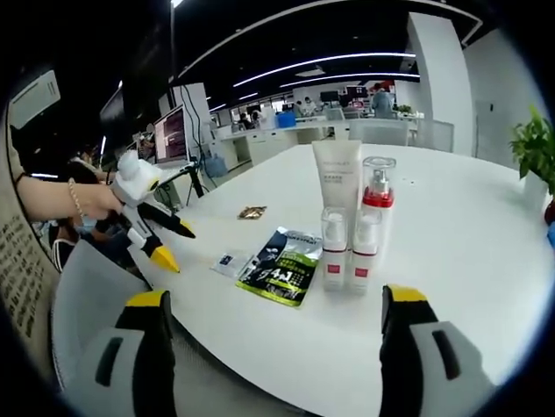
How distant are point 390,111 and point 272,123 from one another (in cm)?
245.8

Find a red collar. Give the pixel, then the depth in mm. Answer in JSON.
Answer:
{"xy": [378, 198], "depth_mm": 182}

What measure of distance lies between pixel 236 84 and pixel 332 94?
2.807m

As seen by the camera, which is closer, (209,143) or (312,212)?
(312,212)

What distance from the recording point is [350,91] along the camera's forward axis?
3.797m

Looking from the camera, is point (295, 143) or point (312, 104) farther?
point (312, 104)

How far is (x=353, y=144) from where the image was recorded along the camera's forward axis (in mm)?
190

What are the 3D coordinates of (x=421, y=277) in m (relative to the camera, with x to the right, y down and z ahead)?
(0.216, 0.104, 0.200)

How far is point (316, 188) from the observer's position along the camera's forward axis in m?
0.545

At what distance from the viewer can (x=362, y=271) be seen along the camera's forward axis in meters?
0.188

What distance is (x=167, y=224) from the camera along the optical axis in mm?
300

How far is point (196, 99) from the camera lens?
3.792 m

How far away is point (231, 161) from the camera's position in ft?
12.506

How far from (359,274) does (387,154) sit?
0.782 m

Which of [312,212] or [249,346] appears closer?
[249,346]

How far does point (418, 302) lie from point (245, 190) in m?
0.620

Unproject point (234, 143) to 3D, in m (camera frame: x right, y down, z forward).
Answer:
(-0.945, -1.431, 3.816)

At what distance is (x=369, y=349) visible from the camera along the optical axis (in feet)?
0.466

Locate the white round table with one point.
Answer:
[488,262]
